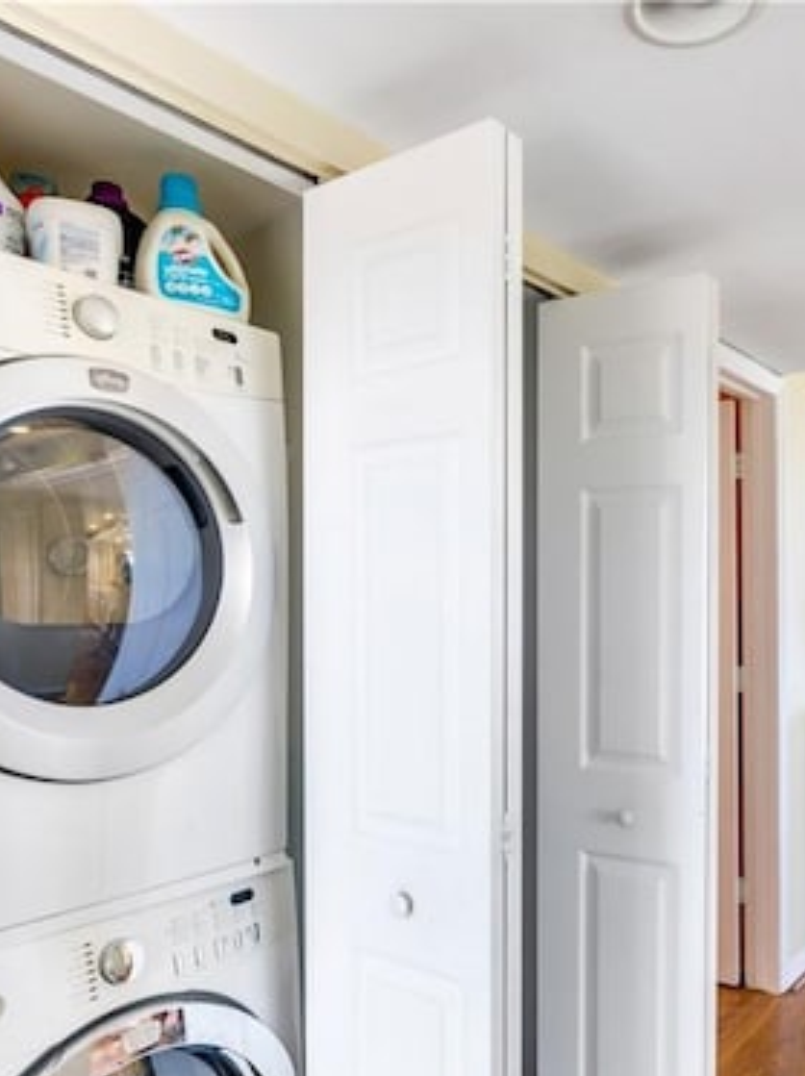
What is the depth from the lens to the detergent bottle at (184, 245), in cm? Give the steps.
Opposite edges: (187, 173), (188, 304)
Real size parallel to the image plane ≈ 19.5 cm
Size in the image = √((188 - 187)² + (304 - 173)²) = 131 px
Focal length ≈ 850 px
Depth = focal length · real size / size in the image = 850 · 19.5 / 131 = 126.5 cm
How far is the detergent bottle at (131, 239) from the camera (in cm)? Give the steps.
Opposite edges: (92, 182), (134, 282)
Real size parallel to the image plane ≈ 16.1 cm
Size in the image = √((134 - 92)² + (282 - 182)²) = 108 px
Depth = focal length · real size / size in the image = 850 · 16.1 / 108 = 126.7 cm
